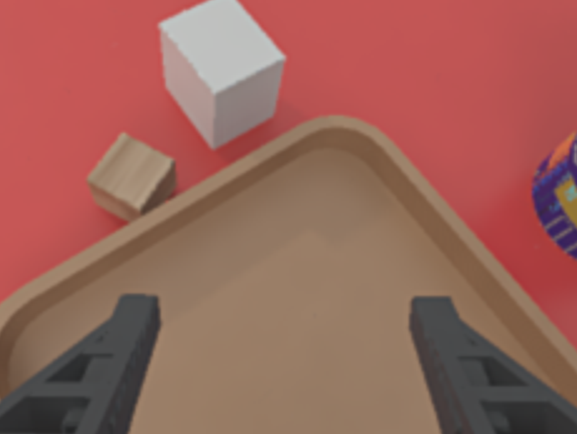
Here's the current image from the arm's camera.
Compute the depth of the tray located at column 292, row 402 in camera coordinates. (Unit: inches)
10.3 inches

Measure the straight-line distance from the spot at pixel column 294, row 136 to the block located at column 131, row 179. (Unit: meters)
0.083 meters

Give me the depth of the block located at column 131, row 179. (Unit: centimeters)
26.2 centimeters

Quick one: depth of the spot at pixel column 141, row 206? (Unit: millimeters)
259 millimeters

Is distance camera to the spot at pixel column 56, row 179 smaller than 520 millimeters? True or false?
True

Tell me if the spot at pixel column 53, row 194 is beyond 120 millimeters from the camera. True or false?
True

